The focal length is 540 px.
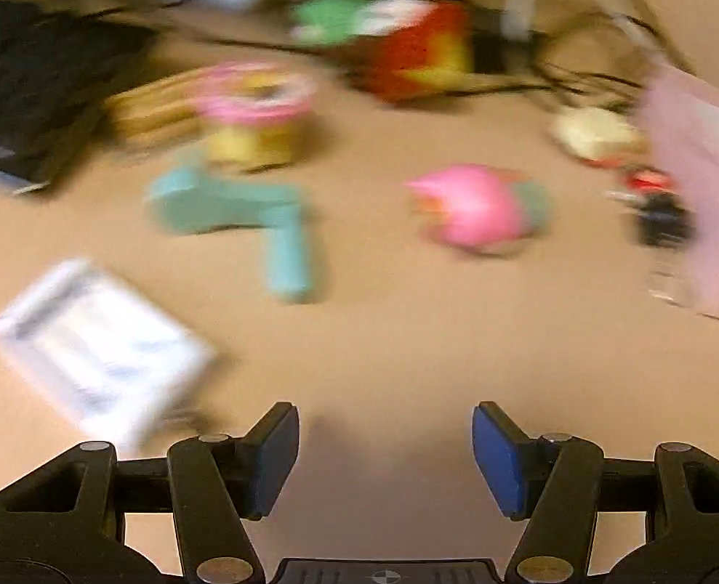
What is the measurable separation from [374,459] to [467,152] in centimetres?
20.1

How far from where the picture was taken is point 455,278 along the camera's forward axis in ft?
0.805

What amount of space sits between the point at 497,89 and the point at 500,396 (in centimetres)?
25.8

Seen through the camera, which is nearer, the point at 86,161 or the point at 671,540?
the point at 671,540

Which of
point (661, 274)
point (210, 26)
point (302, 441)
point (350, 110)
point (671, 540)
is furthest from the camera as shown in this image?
point (210, 26)

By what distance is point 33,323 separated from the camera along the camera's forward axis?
0.175m

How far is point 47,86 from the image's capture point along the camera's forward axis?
0.745 ft

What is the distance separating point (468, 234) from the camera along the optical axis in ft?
0.790

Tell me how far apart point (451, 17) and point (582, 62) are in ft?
0.662

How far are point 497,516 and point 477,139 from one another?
0.760 ft

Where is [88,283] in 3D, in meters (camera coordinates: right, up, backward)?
(-0.105, 0.003, -0.191)

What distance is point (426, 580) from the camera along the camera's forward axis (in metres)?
0.060

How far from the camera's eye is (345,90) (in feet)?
1.094

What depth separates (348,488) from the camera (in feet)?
0.576

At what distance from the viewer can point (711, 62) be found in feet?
1.236

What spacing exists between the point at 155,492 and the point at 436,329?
155mm

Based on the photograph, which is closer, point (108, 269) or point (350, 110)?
point (108, 269)

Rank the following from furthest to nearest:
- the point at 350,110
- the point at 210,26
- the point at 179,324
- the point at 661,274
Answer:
the point at 210,26, the point at 350,110, the point at 661,274, the point at 179,324

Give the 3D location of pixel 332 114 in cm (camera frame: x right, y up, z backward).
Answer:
(-1.7, 10.6, -31.2)

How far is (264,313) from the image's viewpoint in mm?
215

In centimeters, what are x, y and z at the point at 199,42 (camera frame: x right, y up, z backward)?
(-11.6, 17.7, -34.7)

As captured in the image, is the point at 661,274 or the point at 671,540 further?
the point at 661,274

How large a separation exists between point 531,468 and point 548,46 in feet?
1.406
